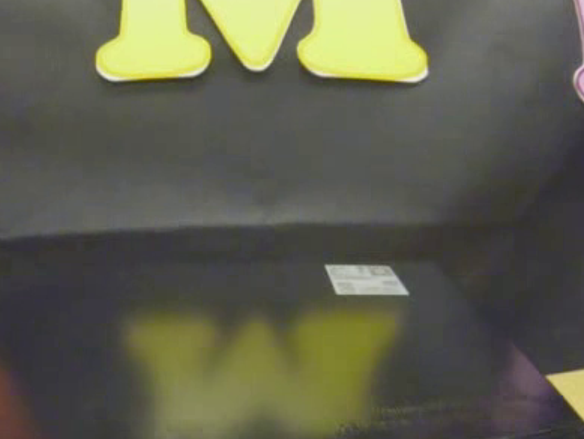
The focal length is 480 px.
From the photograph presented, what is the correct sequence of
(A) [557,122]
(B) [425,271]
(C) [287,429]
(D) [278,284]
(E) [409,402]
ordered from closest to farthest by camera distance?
(C) [287,429]
(E) [409,402]
(D) [278,284]
(B) [425,271]
(A) [557,122]

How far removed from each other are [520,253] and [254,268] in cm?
40.4

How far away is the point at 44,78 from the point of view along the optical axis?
417 mm

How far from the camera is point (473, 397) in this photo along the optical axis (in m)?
0.19

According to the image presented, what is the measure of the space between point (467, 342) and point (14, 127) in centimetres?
44.7

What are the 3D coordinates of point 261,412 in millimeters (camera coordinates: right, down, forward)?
(-10, 85, 174)

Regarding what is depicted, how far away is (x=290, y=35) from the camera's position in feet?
1.52

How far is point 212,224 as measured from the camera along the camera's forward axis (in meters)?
0.48

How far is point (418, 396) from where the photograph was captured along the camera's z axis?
0.19 metres

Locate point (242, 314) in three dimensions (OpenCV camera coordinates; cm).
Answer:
(-2.6, 5.9, 25.7)

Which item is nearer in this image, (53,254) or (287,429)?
(287,429)

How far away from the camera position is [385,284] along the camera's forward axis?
1.016 ft

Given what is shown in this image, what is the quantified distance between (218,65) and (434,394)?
39.3 cm

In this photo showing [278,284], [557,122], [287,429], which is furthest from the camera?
[557,122]

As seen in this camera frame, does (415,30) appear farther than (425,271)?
Yes

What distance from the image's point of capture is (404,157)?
0.51m

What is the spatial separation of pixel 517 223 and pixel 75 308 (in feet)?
1.68

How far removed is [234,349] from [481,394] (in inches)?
4.69

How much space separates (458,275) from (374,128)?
223mm

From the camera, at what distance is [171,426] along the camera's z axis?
0.16m

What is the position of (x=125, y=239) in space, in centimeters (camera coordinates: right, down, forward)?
(-16.6, 2.1, 46.4)

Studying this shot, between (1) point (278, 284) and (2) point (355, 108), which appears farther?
(2) point (355, 108)

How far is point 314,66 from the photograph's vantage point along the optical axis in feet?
1.55
